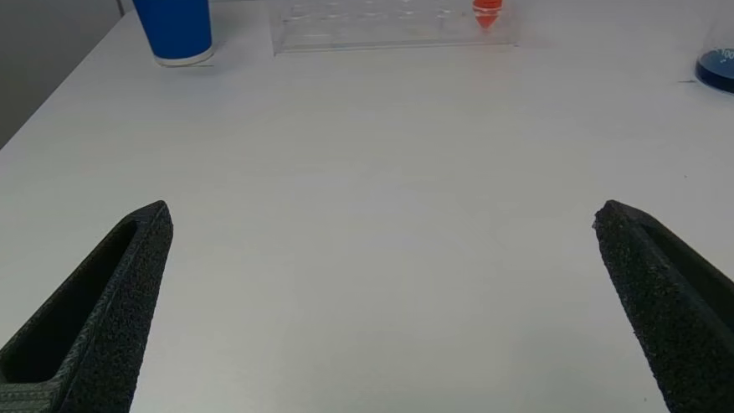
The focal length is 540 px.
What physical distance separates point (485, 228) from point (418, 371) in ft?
0.364

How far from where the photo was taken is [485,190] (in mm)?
358

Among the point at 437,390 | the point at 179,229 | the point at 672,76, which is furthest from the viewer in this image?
the point at 672,76

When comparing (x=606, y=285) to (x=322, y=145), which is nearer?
(x=606, y=285)

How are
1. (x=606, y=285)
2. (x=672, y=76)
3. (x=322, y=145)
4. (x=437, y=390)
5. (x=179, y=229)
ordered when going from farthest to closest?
(x=672, y=76) > (x=322, y=145) > (x=179, y=229) > (x=606, y=285) > (x=437, y=390)

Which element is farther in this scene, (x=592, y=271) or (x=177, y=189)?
(x=177, y=189)

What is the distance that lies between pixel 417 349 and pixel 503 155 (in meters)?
0.182

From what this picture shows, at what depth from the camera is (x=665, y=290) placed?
9.7 cm

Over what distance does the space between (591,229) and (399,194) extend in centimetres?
11.7

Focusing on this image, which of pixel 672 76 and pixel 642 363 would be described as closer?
pixel 642 363

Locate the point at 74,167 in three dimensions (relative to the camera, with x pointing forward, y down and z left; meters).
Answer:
(0.398, -0.030, 0.221)

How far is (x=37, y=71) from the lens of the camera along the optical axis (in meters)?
0.785

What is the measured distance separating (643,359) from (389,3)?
42.1 centimetres

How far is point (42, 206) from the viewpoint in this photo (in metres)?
0.360

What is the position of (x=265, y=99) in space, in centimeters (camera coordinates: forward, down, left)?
(46.8, -9.2, 8.8)

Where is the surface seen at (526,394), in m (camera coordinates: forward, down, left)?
(0.237, 0.083, -0.070)

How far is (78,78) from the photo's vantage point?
0.523 m

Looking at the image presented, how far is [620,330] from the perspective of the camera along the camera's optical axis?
0.263 metres

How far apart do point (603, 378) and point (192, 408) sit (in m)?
0.186

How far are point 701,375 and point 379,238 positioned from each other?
242 mm

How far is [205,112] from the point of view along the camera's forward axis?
455 millimetres

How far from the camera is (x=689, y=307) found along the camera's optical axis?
0.294 ft

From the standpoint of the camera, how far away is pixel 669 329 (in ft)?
0.314
